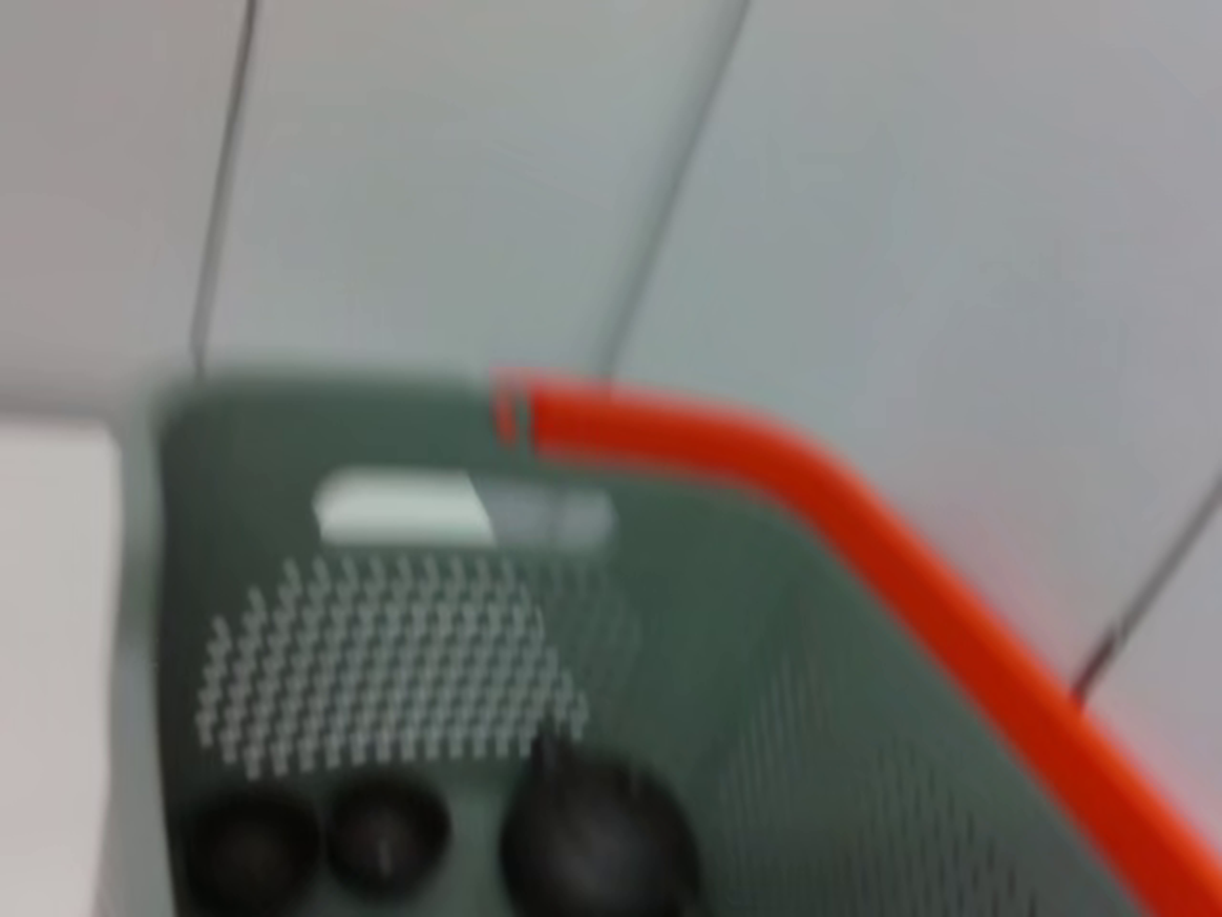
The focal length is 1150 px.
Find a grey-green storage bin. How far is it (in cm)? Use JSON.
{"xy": [680, 591], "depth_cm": 45.9}
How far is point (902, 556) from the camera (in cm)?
39.8
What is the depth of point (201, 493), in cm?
34.4
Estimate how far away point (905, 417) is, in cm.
46.0
